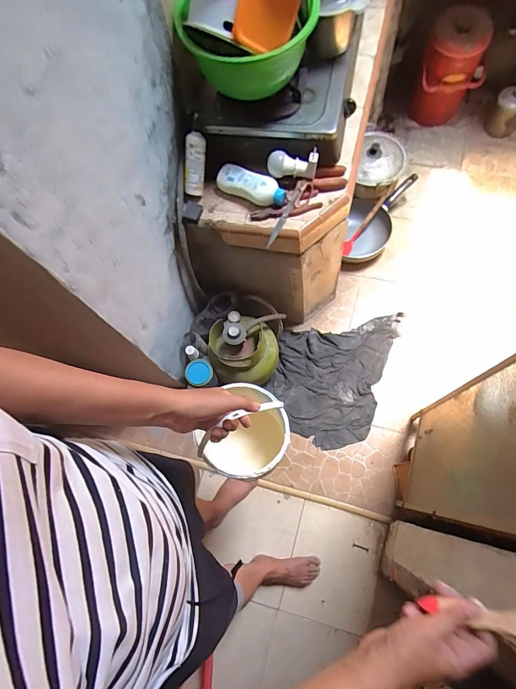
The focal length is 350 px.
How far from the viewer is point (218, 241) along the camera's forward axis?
1128 mm

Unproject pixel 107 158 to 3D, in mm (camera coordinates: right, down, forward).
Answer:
(-303, -356, 806)

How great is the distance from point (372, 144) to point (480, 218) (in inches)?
22.98

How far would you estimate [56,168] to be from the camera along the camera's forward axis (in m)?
0.697

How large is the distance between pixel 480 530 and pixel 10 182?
0.990 m

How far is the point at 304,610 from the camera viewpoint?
1.037 meters

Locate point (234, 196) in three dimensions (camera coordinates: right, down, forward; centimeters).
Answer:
(-6.0, -38.8, 107.7)

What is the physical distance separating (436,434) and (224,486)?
2.461 ft

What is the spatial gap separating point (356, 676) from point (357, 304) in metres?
1.334

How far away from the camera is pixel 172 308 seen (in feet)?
3.810

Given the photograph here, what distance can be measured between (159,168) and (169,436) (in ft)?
2.902

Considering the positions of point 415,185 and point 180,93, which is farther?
point 415,185

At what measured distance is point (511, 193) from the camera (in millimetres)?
1690

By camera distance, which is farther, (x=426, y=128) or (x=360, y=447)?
(x=426, y=128)

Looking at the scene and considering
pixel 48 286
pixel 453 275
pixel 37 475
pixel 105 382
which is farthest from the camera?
pixel 453 275

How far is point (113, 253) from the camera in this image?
2.762 ft

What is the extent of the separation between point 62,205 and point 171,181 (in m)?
0.430

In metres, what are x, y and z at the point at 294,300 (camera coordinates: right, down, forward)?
(0.135, -0.134, 1.315)

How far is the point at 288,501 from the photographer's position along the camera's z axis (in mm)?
1205

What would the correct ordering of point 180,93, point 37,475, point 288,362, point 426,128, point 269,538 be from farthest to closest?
point 426,128, point 288,362, point 269,538, point 180,93, point 37,475

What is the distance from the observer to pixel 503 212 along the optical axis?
165.1 cm

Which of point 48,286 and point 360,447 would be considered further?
point 360,447

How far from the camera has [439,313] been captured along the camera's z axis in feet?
4.873
